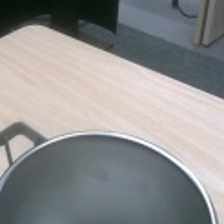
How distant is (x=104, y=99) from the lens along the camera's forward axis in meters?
0.456

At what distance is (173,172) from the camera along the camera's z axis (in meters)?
0.175

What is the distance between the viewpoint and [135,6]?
7.013 ft

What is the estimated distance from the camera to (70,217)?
209 millimetres

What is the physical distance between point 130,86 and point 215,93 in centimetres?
113.7

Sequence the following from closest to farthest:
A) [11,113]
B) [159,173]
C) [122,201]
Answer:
[159,173], [122,201], [11,113]

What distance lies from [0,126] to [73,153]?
0.818ft

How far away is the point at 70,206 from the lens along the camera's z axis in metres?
0.205

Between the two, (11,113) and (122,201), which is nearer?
(122,201)

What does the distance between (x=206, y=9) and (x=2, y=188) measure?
5.463 feet

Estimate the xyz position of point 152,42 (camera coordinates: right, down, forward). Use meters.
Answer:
(0.174, -0.314, 1.847)

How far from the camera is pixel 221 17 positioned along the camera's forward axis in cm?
177.4

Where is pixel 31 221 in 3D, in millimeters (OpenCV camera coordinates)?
(-40, 54, 191)

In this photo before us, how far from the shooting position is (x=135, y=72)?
50.1 cm

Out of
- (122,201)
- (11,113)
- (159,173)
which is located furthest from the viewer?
(11,113)

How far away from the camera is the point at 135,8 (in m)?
2.125

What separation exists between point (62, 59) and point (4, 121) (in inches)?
5.44

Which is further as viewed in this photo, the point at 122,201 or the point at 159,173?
the point at 122,201

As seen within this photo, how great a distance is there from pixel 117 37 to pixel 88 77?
1.431 meters

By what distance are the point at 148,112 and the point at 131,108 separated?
0.060 ft

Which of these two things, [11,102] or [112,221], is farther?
[11,102]

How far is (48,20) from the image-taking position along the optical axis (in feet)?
5.005

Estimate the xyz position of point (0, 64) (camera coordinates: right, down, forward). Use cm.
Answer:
(-14.7, -6.3, 51.0)
